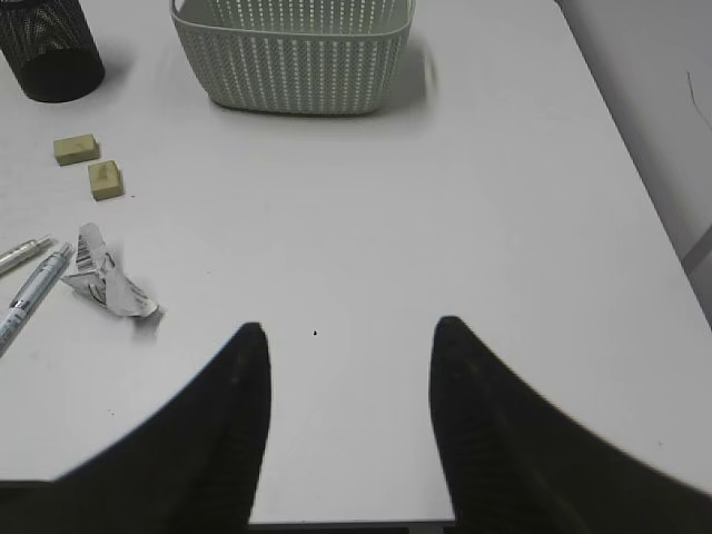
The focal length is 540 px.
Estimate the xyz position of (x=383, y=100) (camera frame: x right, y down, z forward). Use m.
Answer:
(0.023, -0.136, 0.510)

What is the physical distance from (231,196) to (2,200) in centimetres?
17.9

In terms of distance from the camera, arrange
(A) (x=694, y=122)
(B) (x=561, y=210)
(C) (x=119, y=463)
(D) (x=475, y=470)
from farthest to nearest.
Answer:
(A) (x=694, y=122) → (B) (x=561, y=210) → (D) (x=475, y=470) → (C) (x=119, y=463)

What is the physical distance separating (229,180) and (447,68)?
258 mm

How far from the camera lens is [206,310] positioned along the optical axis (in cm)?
38.1

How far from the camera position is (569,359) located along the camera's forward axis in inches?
14.38

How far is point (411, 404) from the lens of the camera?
34.3 centimetres

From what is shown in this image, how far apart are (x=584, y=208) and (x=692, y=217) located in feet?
0.280

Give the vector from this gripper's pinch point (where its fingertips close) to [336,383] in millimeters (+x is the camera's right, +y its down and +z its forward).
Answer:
(-13, 62, 230)

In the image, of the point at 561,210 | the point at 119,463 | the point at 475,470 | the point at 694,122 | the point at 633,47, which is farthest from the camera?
the point at 633,47

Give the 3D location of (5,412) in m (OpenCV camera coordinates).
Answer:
(-0.216, 0.101, 0.336)

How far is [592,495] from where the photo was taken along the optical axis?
0.061m

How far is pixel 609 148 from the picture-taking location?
0.492 meters

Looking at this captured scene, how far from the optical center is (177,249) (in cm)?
41.3

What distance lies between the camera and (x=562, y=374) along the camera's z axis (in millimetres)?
358

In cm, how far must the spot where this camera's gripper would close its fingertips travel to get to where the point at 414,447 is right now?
23.0

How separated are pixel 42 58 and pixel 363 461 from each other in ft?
1.416

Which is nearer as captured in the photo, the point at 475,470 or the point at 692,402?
the point at 475,470

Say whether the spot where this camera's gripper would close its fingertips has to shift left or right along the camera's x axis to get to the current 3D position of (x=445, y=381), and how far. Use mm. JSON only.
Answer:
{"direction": "right", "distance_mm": 18}

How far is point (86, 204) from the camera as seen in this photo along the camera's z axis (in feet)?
1.439

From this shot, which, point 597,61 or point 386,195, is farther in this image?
point 597,61

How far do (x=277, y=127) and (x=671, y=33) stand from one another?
0.408 meters

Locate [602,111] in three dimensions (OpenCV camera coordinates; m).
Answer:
(0.232, -0.128, 0.523)

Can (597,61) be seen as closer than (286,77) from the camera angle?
No

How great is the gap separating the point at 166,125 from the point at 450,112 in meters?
0.263

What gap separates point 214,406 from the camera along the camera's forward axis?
0.083 metres

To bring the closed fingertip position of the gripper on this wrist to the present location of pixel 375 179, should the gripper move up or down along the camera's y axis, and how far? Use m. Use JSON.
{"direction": "up", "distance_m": 0.082}
